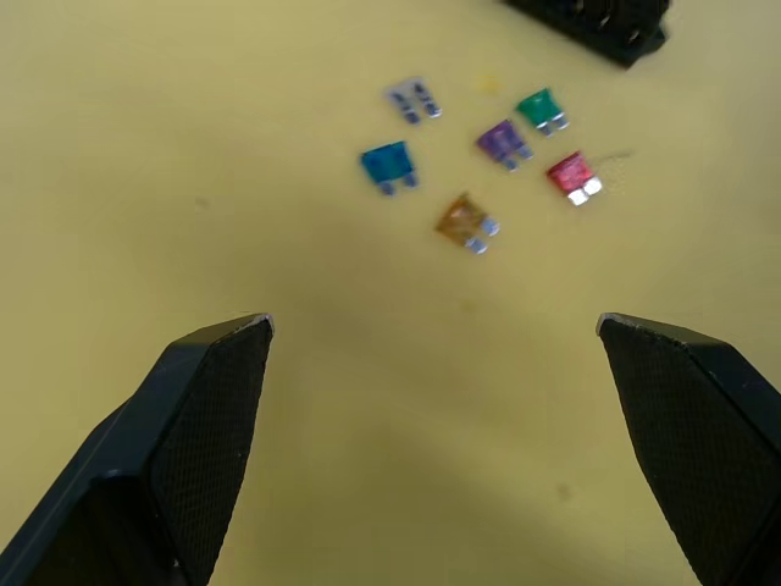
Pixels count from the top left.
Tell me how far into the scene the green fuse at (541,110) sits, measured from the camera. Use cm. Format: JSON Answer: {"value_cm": 20.9}
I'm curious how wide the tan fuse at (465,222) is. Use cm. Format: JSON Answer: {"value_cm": 1.8}
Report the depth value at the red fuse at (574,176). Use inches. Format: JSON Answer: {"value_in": 7.8}
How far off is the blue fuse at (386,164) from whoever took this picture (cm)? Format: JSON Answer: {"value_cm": 18.5}
